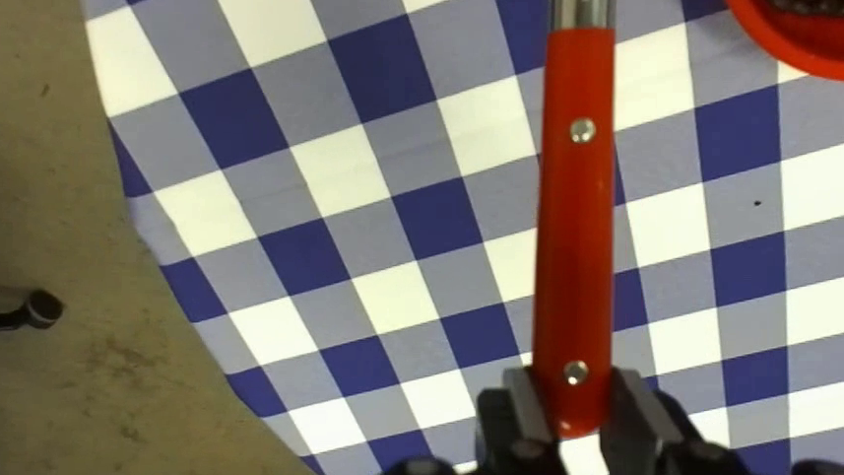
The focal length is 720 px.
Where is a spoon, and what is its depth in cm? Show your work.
Pixel: (576, 208)
Opposite edges: (538, 208), (613, 211)
Apparent size = sqrt((613 - 538)^2 + (211 - 208)^2) = 75 px
Physical size: about 1.5 cm
Distance = focal length * physical size / apparent size = 720 * 1.5 / 75 = 14.4 cm
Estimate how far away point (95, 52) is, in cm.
35.9
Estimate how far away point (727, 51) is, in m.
0.35
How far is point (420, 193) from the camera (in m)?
0.40
